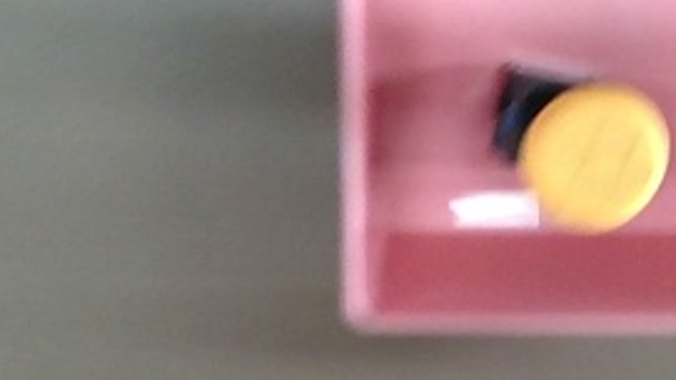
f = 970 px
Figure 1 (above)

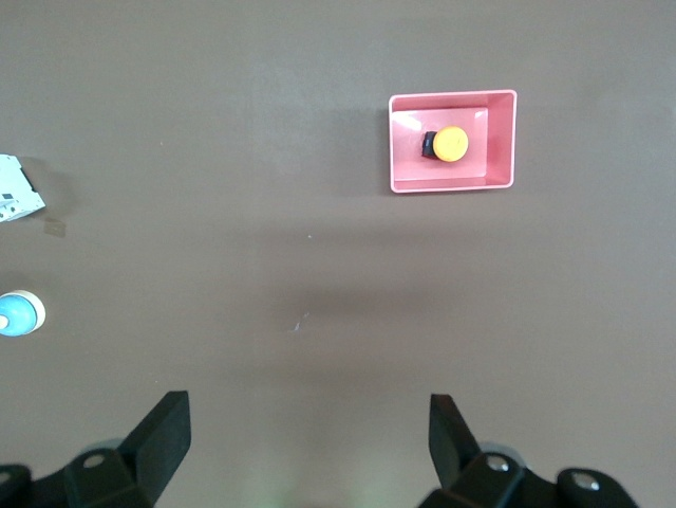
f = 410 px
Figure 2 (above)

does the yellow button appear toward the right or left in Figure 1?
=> right
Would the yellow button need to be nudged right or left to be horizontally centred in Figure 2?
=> left
